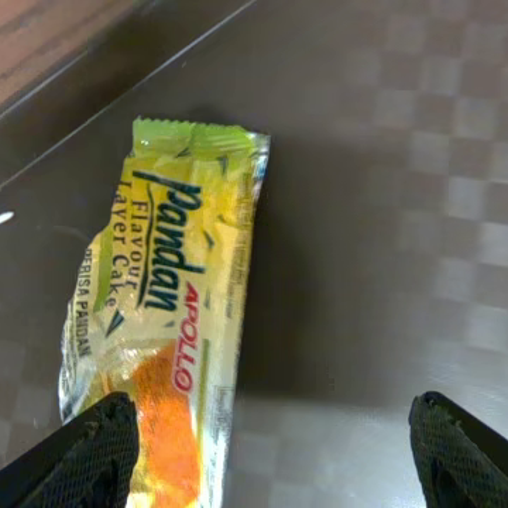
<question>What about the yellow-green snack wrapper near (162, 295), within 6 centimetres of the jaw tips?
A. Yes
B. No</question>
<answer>A</answer>
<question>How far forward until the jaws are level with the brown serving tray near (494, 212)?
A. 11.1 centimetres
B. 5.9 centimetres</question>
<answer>B</answer>
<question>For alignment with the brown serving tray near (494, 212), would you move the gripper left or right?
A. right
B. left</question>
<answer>A</answer>
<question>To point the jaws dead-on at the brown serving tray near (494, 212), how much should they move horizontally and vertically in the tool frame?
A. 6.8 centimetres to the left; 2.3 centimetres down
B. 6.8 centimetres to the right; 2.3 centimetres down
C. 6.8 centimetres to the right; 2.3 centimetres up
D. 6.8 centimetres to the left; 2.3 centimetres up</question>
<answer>C</answer>
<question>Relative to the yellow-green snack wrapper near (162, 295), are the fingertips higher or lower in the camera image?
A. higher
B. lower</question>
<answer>B</answer>
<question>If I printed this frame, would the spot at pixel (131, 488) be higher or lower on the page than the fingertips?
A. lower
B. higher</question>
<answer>A</answer>
